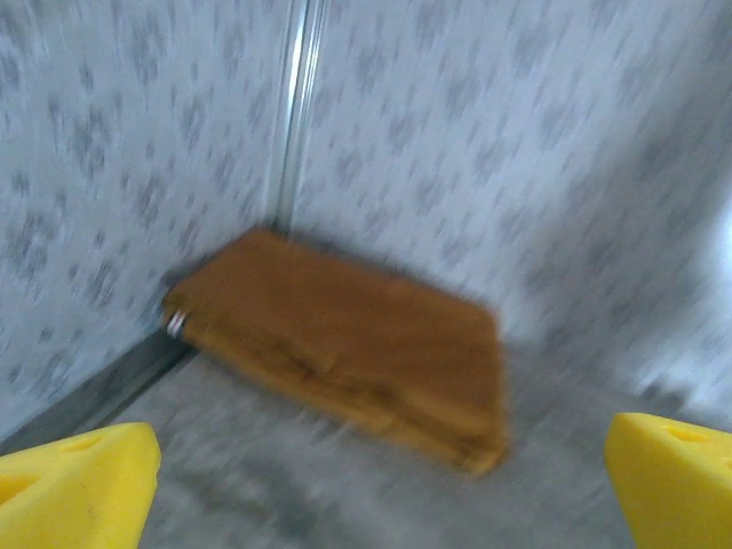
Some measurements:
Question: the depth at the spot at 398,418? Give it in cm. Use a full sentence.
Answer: The camera sees the spot at 398,418 at a depth of 43.2 centimetres.

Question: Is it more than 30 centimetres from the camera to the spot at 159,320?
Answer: yes

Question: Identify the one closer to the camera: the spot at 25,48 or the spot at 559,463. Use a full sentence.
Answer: Between the spot at 25,48 and the spot at 559,463, the one closer to the camera is the spot at 25,48.

